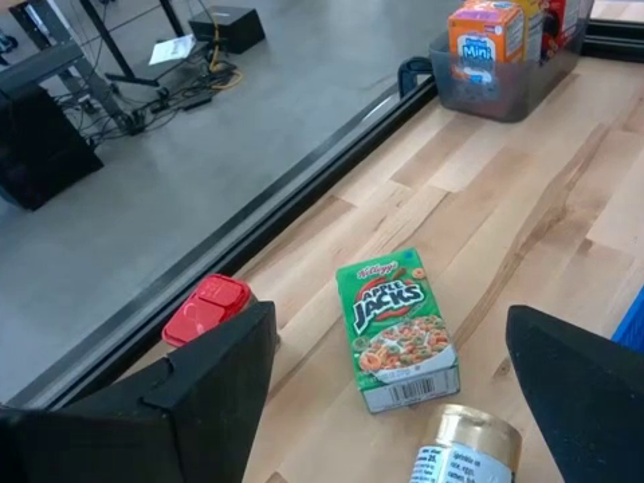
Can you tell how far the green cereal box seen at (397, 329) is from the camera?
That's 333 mm.

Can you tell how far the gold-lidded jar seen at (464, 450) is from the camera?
That's 247 mm.

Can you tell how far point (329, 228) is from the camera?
That's 492 mm.

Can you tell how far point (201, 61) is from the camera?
That's 3621 mm.

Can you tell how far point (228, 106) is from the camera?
That's 2988 mm.

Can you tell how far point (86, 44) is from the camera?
That's 3494 mm.

